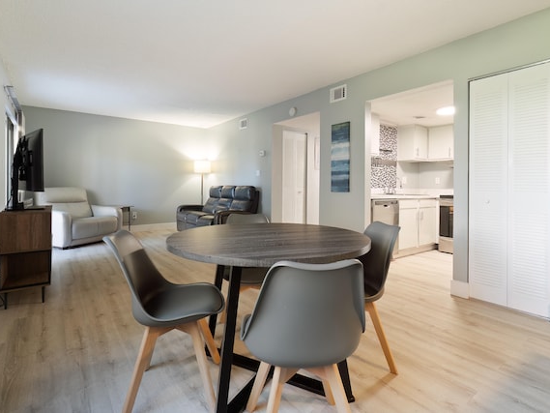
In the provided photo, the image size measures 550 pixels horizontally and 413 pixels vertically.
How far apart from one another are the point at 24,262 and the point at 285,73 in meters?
3.34

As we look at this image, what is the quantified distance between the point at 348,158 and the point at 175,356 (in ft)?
9.63

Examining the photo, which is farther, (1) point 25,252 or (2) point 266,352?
(1) point 25,252

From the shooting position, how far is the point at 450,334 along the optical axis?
2.06m

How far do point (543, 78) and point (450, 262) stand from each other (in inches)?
96.4

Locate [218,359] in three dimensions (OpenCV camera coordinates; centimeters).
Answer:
(-31, 84, 171)

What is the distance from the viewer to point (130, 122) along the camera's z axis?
6425 mm

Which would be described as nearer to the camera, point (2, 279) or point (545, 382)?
point (545, 382)

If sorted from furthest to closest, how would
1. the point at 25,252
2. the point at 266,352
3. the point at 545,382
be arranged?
1. the point at 25,252
2. the point at 545,382
3. the point at 266,352

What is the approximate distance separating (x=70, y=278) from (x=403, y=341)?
333 centimetres

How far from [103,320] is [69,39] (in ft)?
8.46

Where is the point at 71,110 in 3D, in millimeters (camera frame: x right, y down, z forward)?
(-3763, -1770, 5769)

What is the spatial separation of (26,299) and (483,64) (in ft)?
14.6

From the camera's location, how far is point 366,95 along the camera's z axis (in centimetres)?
360

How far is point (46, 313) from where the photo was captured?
2.41 metres

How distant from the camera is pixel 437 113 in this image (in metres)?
4.50

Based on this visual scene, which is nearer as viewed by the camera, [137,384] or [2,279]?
[137,384]

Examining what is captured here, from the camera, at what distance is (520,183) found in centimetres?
241

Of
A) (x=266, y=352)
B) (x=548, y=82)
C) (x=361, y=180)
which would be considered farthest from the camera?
(x=361, y=180)

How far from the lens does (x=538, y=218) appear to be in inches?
91.3

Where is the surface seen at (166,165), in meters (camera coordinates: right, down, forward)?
(-2.41, -0.91, 6.91)

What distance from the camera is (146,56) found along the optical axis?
3.28m

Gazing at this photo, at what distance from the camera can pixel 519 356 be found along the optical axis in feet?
5.85
